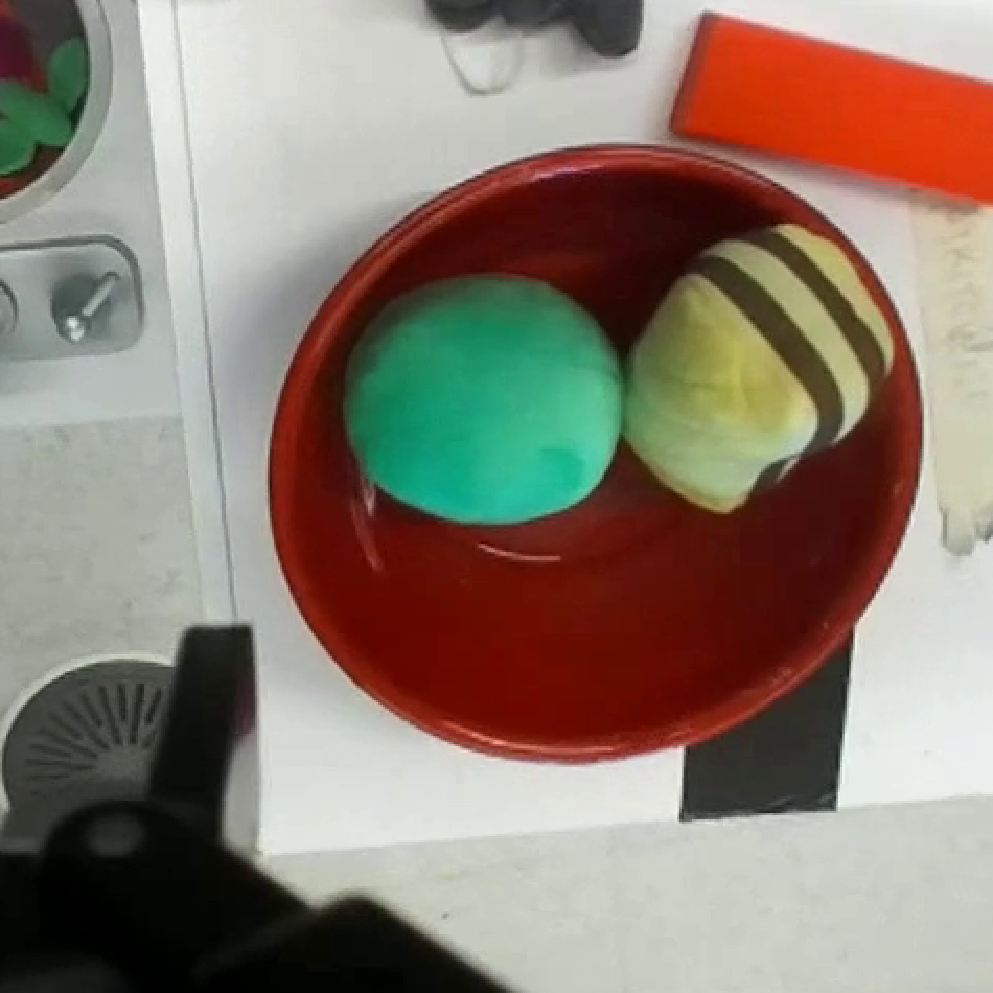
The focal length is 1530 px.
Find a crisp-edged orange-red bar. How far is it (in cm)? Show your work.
Position in the image: (791, 95)
Opposite edges: (850, 171), (878, 55)
Size in the image = sqrt((878 - 850)^2 + (171 - 55)^2) = 119 px
Physical size ≈ 2.8 cm
Distance = focal length * physical size / size in the image = 1530 * 2.8 / 119 = 36.0 cm
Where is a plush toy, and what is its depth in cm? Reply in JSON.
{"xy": [764, 352], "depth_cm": 33.0}
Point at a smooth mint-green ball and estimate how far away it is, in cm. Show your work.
Position in the image: (483, 362)
Opposite edges: (345, 400), (621, 400)
Size in the image = 621 - 345 = 276 px
Physical size ≈ 6.5 cm
Distance = focal length * physical size / size in the image = 1530 * 6.5 / 276 = 36.0 cm
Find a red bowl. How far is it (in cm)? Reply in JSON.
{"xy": [586, 634], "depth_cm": 41.8}
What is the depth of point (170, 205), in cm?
38.9
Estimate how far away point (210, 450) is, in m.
0.42
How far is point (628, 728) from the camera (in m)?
0.40
